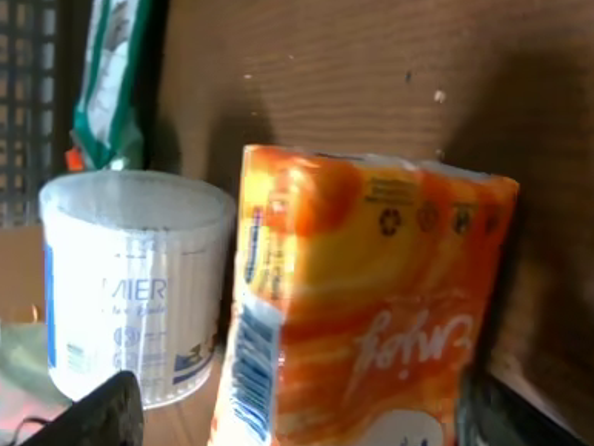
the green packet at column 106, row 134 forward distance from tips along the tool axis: 10.3in.
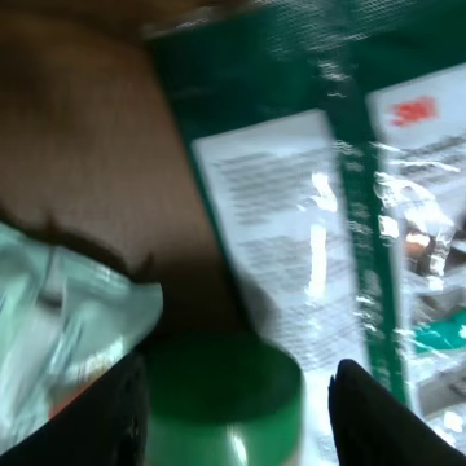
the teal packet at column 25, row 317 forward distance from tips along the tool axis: 1.7in.
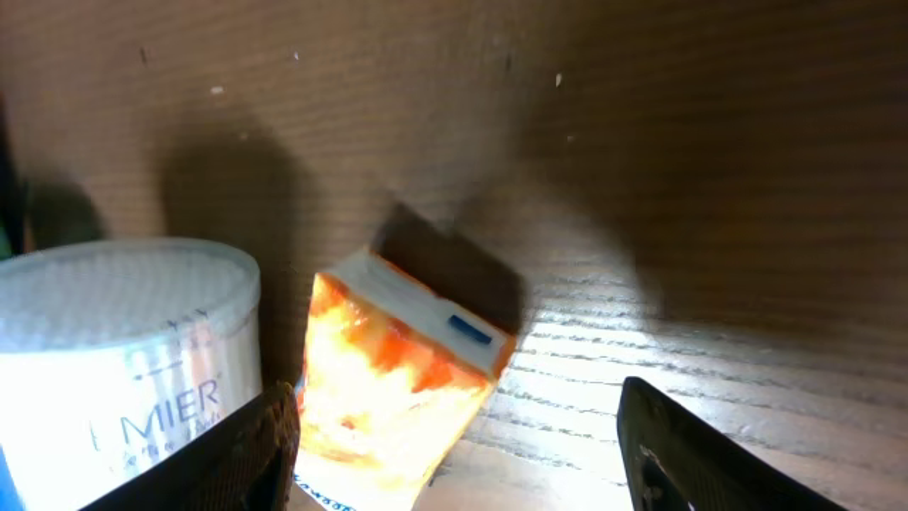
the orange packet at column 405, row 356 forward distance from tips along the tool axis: 0.6in.
